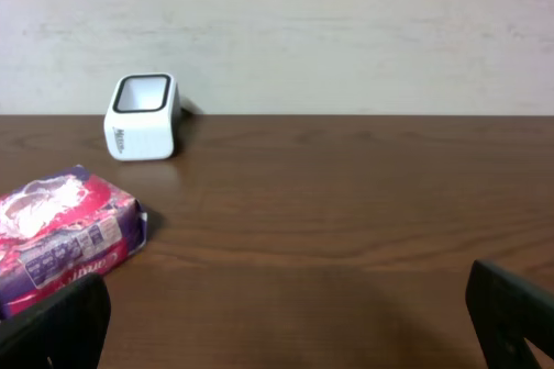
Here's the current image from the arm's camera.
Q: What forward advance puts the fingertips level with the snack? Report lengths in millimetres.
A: 161 millimeters
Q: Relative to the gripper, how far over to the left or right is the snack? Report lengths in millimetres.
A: Left 175 millimeters
